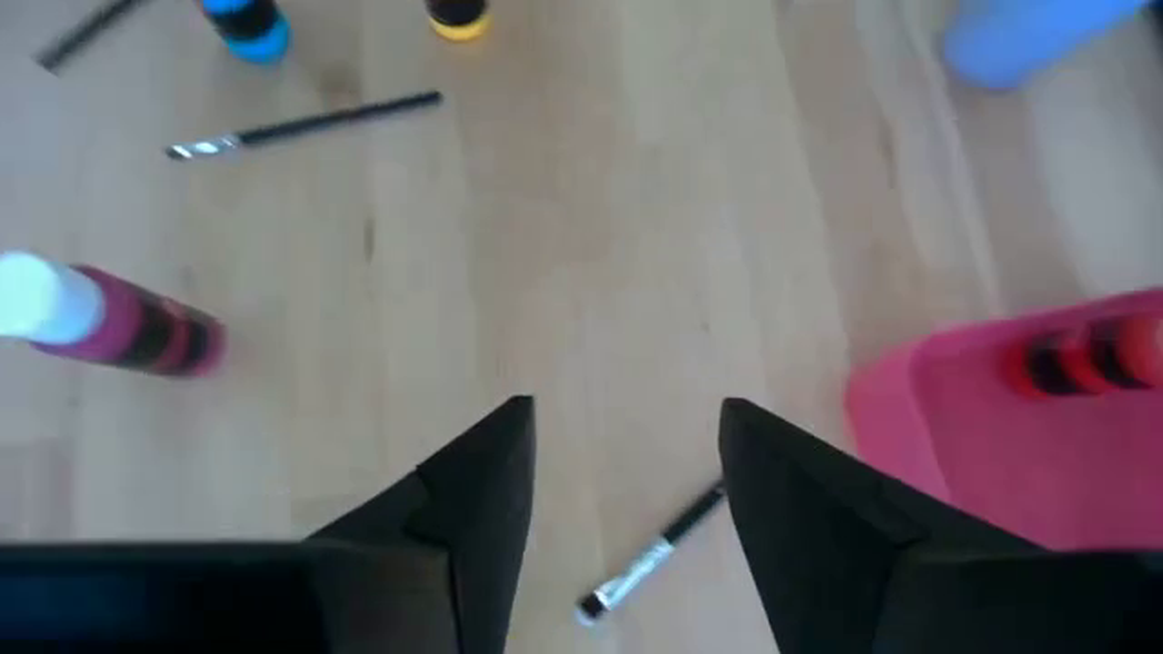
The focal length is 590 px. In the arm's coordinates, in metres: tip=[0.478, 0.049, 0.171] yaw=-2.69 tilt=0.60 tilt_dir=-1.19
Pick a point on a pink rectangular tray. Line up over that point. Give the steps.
Pink rectangular tray: pixel (1043, 464)
Where the gripper would land: (583, 447)
Offset right in the image ≈ 0.239 m
Offset up in the image ≈ -0.007 m
Image right, in the arm's axes = (cos(yaw), sin(yaw)) = (cos(-2.69), sin(-2.69)) = (-0.900, -0.436)
Image up, in the arm's axes = (-sin(yaw), cos(yaw)) = (0.436, -0.900)
Move = offset right × image right + offset up × image up = 0.239 × (-0.900, -0.436) + (-0.007) × (0.436, -0.900) = (-0.218, -0.098) m
New position = tip + move = (0.478, 0.049) + (-0.218, -0.098) = (0.260, -0.049) m
Distance to move = √((-0.218)² + (-0.098)²) = 0.239 m
Lined up already (within 0.02 m)? 0.239 ≥ 0.02, so no
